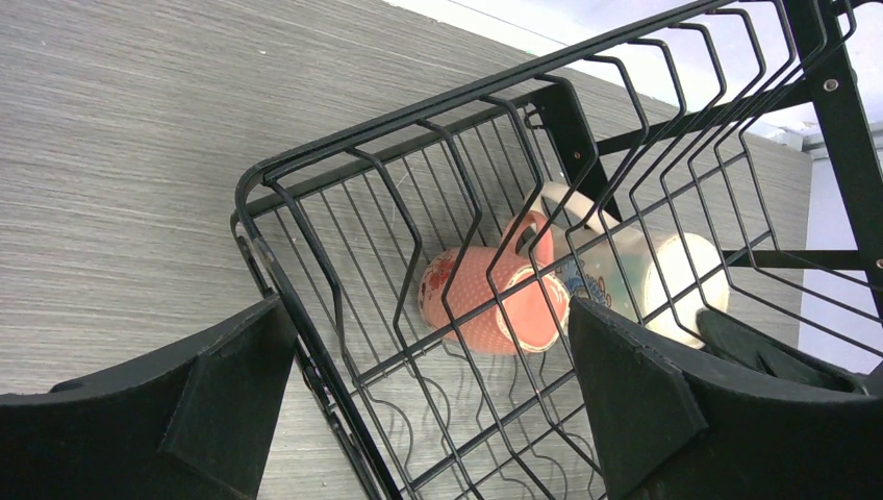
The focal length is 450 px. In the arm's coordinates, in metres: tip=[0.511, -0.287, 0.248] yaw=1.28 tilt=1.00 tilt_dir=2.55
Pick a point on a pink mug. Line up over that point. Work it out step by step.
Pink mug: at (485, 330)
Going straight down, the gripper lands at: (320, 291)
Gap right in the image ≈ 0.086 m
Gap up in the image ≈ -0.023 m
Image right, in the arm's axes = (cos(yaw), sin(yaw)) = (cos(1.28), sin(1.28)) = (0.287, 0.958)
Image up, in the arm's axes = (-sin(yaw), cos(yaw)) = (-0.958, 0.287)
Move = gap right · image right + gap up · image up = 0.086 · (0.287, 0.958) + (-0.023) · (-0.958, 0.287) = (0.047, 0.076) m
New position = tip + move = (0.511, -0.287) + (0.047, 0.076) = (0.558, -0.211) m
Length of the move = √(0.047² + 0.076²) = 0.089 m
Already lined up (within 0.02 m)? 0.089 ≥ 0.02, so no
